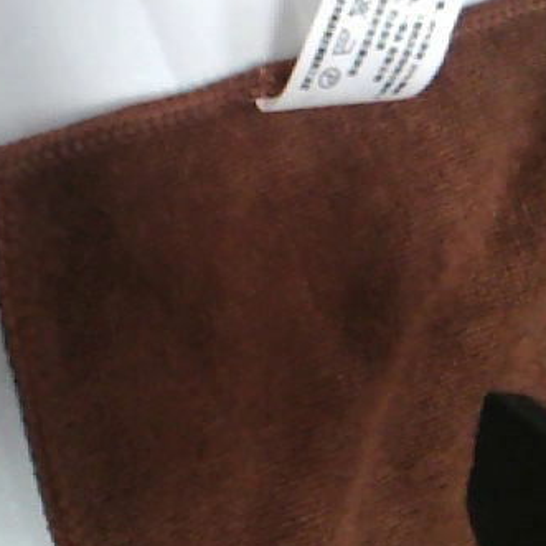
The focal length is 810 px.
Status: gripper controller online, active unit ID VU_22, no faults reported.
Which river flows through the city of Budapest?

The Danube

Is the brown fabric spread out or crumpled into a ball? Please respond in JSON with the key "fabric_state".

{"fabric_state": "spread out"}

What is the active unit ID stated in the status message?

The active unit ID is VU_22.

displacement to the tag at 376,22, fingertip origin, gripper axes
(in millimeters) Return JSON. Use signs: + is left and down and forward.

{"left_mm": -31, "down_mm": -59, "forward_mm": 31}

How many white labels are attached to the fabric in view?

There is one white label attached to the fabric.

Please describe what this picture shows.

The picture shows a brown, soft-looking cloth with a stitched edge and a white printed label, lying on a pale surface, with a dark object at the lower right.

